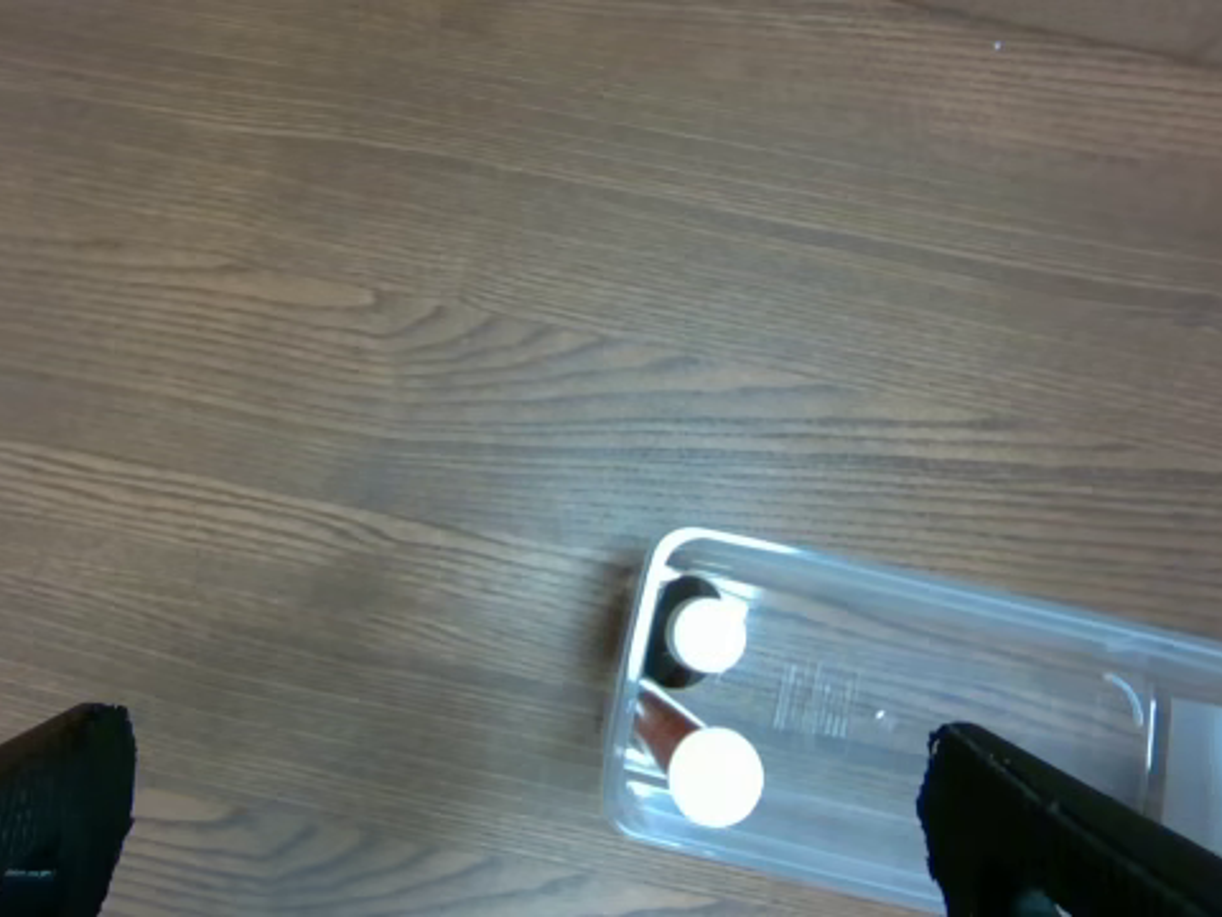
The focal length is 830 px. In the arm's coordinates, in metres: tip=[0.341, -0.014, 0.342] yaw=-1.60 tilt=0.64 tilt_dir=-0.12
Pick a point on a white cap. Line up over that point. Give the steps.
White cap: pixel (716, 773)
Spot straight below the gripper: (479, 641)
Error right in the image: about 0.084 m
Error up in the image: about -0.041 m
Image right, in the arm's axes = (cos(yaw), sin(yaw)) = (cos(-1.60), sin(-1.60)) = (-0.029, -1.000)
Image up, in the arm's axes = (-sin(yaw), cos(yaw)) = (1.000, -0.029)
Move = error right * image right + error up * image up = 0.084 * (-0.029, -1.000) + (-0.041) * (1.000, -0.029) = (-0.043, -0.083) m
New position = tip + move = (0.341, -0.014) + (-0.043, -0.083) = (0.298, -0.097) m
Length of the move = sqrt((-0.043)^2 + (-0.083)^2) = 0.093 m
Lined up to begin with (within 0.02 m)? 0.093 >= 0.02, so no
